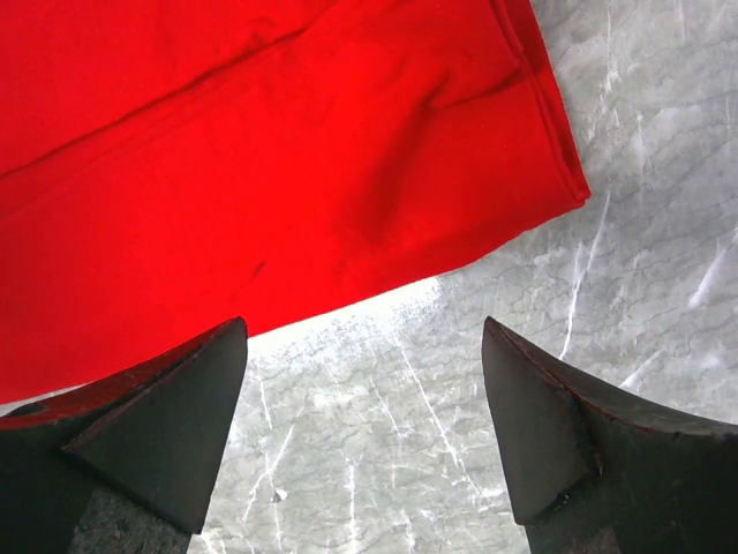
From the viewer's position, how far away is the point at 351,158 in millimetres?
193

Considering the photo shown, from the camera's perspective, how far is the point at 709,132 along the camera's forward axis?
159 millimetres

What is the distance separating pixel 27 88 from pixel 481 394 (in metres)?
0.269

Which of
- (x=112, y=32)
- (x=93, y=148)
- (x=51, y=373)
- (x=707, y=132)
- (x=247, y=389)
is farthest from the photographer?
(x=51, y=373)

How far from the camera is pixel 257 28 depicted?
0.603 feet

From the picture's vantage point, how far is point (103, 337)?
0.266 meters

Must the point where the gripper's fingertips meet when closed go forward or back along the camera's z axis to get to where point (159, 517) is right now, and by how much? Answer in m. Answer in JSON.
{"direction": "back", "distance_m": 0.058}

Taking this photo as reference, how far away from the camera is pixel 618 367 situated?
19.5 cm

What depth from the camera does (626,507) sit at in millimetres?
62

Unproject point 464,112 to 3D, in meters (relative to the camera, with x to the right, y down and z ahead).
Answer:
(0.033, -0.063, 0.175)

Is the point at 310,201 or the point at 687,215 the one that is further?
the point at 310,201

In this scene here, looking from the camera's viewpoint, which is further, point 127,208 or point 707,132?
point 127,208

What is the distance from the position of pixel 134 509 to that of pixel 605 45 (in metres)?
0.191

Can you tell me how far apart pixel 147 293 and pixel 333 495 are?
15.7 centimetres

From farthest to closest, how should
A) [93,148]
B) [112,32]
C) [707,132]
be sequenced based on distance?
[93,148], [112,32], [707,132]

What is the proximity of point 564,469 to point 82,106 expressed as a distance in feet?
0.828

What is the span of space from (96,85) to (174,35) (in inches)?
2.02

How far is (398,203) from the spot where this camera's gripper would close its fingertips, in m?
0.068

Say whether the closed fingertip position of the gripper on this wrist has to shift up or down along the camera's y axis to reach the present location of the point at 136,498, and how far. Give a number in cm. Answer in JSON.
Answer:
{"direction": "down", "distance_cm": 2.3}

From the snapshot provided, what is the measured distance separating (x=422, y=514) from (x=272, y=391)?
10.8 centimetres

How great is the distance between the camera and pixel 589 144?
170 millimetres

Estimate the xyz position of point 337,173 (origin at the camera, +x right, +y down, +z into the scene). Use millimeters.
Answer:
(-18, -44, 197)

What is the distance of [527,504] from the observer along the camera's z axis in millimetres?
102

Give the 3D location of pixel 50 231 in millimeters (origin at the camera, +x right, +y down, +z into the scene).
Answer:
(-182, -24, 249)

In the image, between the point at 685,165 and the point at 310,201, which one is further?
the point at 310,201

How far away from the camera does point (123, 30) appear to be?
200 millimetres

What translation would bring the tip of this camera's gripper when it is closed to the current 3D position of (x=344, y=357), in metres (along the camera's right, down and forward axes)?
(-0.012, 0.023, 0.082)
